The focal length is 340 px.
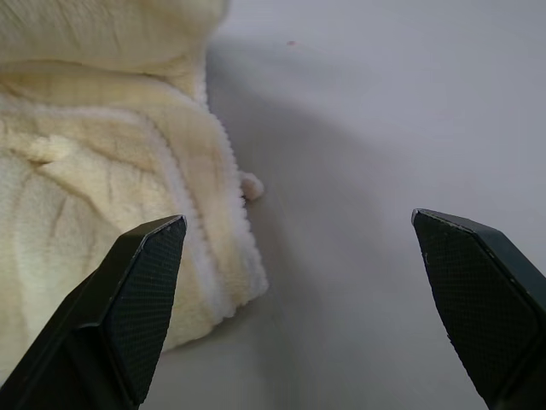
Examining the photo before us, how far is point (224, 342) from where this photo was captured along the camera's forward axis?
0.129 metres

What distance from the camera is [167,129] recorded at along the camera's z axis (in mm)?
150

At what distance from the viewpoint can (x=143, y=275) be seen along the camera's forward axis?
0.072 m

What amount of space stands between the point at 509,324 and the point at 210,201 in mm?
113

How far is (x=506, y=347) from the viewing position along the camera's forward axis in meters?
0.063

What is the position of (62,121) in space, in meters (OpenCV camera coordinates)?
(-0.083, -0.033, 0.133)

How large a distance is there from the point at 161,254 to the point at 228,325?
0.206 feet

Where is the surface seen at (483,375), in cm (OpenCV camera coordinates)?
(4.4, 3.5, 6.9)

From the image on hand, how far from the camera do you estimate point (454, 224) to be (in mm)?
83

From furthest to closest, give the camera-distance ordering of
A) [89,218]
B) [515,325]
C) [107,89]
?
[107,89] → [89,218] → [515,325]

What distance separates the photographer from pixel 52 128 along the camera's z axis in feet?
0.433

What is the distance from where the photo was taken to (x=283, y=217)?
16.7cm

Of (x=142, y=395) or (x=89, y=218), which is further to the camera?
(x=89, y=218)

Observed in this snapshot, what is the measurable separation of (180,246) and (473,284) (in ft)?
0.245

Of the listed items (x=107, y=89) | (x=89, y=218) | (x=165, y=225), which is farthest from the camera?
(x=107, y=89)

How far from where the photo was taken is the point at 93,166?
0.393 feet

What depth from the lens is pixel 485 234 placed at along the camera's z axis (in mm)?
75

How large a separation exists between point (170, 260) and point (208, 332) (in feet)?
0.179

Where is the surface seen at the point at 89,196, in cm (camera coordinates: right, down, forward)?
(-6.4, -0.3, 11.8)

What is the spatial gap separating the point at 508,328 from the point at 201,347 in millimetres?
100

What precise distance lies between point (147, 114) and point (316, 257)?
3.93 inches

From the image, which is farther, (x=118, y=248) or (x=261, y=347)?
(x=261, y=347)

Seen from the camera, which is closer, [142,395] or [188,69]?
[142,395]
